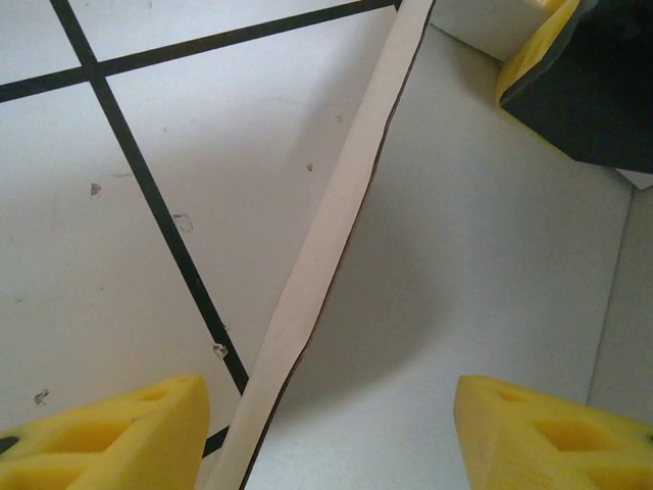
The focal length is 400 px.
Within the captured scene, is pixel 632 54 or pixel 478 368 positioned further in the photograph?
pixel 478 368

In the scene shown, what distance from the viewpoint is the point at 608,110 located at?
97 mm

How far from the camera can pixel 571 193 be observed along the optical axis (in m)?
0.161

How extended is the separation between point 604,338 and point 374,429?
106 millimetres

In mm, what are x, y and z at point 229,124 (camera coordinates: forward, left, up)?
(114, 27, 35)

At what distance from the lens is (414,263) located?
0.433 ft

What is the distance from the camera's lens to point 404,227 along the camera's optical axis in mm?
132

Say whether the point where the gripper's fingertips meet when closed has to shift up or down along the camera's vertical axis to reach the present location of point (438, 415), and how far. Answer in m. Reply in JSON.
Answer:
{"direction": "down", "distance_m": 0.021}

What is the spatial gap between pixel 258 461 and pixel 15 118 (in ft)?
0.348

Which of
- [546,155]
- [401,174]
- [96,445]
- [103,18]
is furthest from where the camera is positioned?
[546,155]

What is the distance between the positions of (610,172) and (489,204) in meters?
0.070

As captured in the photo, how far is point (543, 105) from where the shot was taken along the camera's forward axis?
11.0 cm

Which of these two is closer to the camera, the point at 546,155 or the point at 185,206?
the point at 185,206

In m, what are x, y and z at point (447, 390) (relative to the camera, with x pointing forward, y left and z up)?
(0.133, -0.041, -0.047)

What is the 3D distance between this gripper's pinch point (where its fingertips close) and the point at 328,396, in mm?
26

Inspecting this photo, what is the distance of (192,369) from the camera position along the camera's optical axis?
0.345 feet

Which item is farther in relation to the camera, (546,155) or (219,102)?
(546,155)

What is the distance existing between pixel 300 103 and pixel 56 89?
0.208 feet

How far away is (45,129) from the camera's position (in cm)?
9.7

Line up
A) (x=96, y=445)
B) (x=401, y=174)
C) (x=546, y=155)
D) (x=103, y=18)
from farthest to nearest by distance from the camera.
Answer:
1. (x=546, y=155)
2. (x=401, y=174)
3. (x=103, y=18)
4. (x=96, y=445)

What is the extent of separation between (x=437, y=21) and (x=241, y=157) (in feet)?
0.291

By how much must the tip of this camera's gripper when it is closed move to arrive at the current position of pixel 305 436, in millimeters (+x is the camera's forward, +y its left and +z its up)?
(21, 7, -20)

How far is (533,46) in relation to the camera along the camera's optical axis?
4.91 inches

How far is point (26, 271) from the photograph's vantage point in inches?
3.69

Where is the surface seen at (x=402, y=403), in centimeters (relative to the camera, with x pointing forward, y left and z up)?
(12.6, -2.4, -4.9)

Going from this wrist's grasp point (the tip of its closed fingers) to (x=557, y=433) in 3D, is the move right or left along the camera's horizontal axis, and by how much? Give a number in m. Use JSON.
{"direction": "right", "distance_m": 0.040}

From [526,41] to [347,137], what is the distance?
0.231ft
